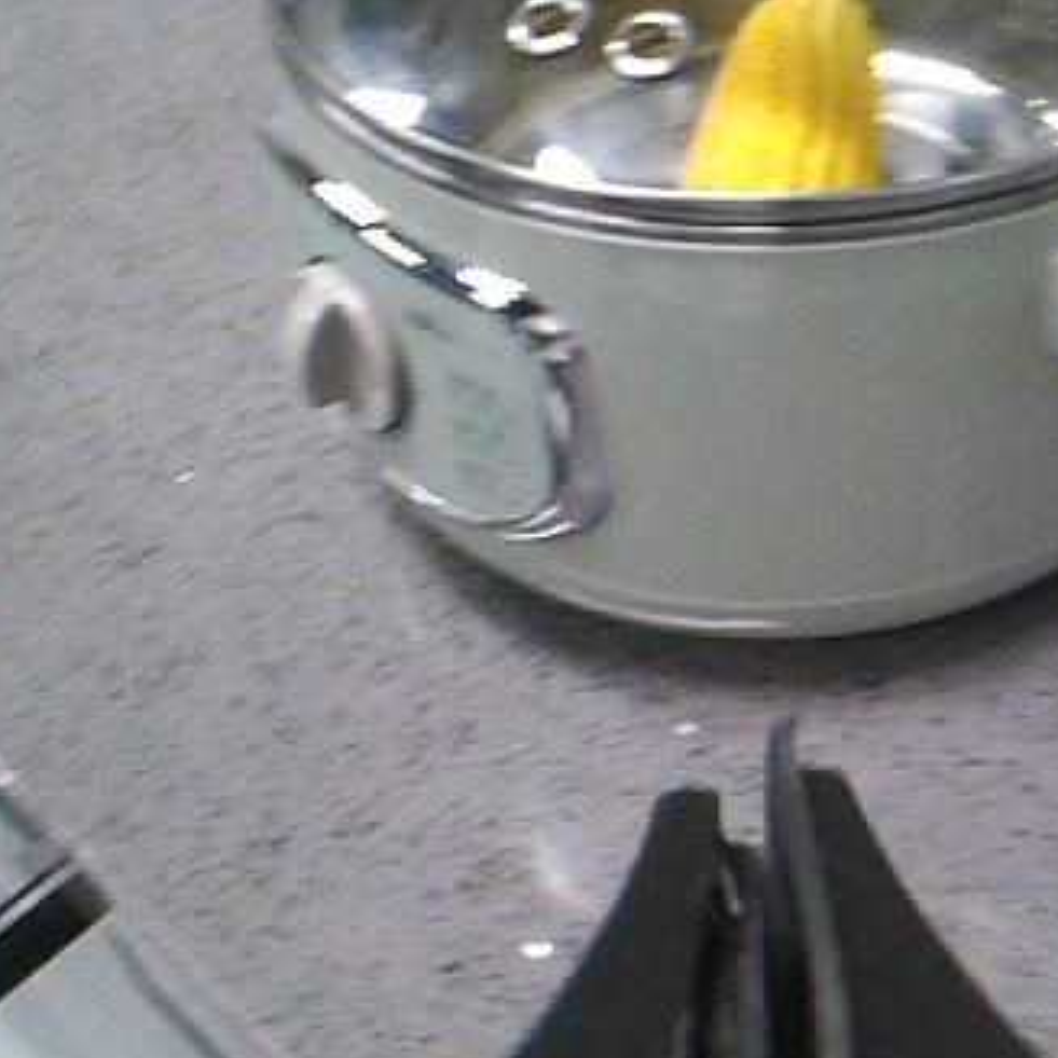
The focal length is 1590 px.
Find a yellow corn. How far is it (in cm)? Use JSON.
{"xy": [791, 114], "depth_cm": 40.0}
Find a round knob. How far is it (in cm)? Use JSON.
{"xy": [338, 347], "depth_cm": 34.8}
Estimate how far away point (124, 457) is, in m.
0.46
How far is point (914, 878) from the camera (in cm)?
35.2
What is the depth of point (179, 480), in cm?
45.1
